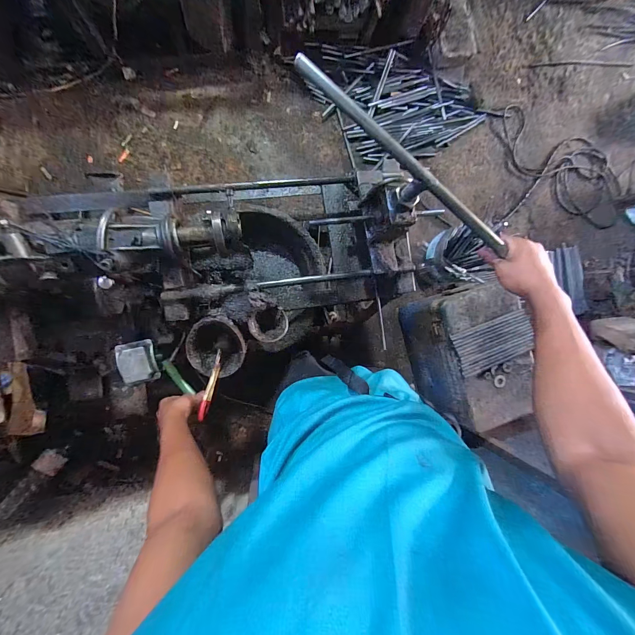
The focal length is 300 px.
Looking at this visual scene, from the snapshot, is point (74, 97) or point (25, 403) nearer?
point (25, 403)

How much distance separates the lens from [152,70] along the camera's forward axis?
123.9 cm

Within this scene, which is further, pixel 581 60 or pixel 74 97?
pixel 581 60

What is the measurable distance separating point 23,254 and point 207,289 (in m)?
0.281

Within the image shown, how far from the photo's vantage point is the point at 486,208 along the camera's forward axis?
1.477 meters

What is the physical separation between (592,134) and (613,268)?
2.449ft

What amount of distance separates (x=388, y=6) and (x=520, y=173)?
967 millimetres

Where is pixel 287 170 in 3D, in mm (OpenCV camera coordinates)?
(-135, -651, 1332)

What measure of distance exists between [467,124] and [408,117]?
32.0 cm

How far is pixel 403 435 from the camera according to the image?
329mm

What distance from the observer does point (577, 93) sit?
1.614 meters

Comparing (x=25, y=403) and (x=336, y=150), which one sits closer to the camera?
(x=25, y=403)

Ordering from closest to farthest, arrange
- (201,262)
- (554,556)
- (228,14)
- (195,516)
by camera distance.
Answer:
(554,556)
(195,516)
(201,262)
(228,14)

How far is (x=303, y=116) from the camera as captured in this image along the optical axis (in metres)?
1.352

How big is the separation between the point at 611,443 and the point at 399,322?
3.632 feet

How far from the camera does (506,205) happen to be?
1.502 m

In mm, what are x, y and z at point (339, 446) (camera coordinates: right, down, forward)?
(22, 133, 310)

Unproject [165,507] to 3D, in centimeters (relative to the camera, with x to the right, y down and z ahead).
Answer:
(-18.5, 23.1, 36.5)

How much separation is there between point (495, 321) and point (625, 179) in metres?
1.426

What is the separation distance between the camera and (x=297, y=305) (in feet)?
2.367

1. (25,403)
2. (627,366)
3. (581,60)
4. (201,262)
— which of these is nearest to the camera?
(201,262)

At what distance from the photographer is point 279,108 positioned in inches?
52.75

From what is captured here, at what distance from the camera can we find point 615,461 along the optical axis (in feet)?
0.922
